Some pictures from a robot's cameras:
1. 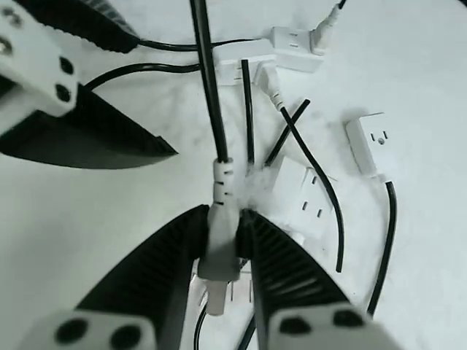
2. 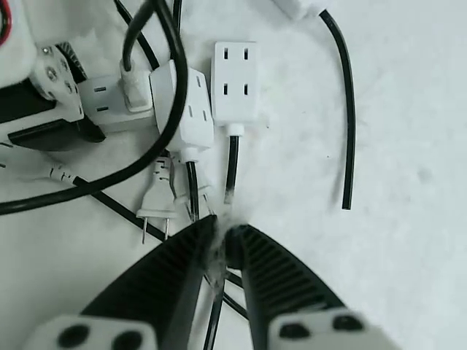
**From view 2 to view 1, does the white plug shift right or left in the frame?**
right

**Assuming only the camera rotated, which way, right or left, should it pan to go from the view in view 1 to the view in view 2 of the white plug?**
right

